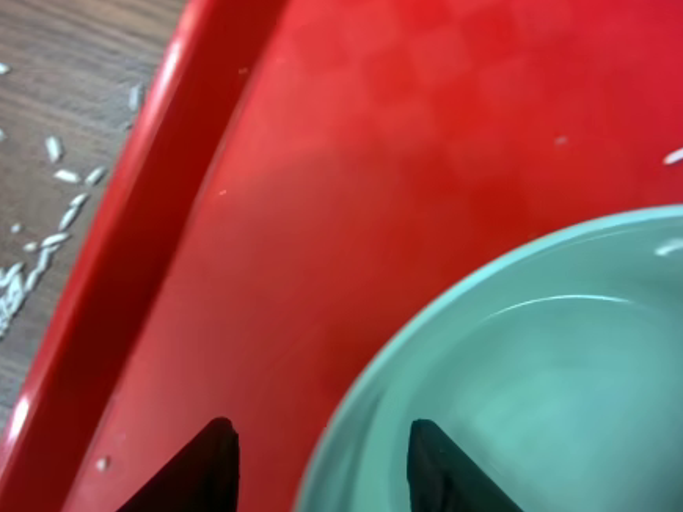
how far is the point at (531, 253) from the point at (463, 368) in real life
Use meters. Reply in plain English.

Measured in 3D, the distance from the point at (463, 368) to the point at (531, 253) is 0.029 m.

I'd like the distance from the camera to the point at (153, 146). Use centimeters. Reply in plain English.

From the viewpoint of this photo, the point at (153, 146) is 11.0 cm away.

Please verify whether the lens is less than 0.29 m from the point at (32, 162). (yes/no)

Yes

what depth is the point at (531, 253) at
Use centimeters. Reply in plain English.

Looking through the camera, the point at (531, 253) is about 10.8 cm away.

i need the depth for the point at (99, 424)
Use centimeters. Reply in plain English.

Measured from the camera, the point at (99, 424) is 12.5 cm away.

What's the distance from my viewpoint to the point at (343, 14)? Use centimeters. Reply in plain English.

The point at (343, 14) has a depth from the camera of 12.0 cm.

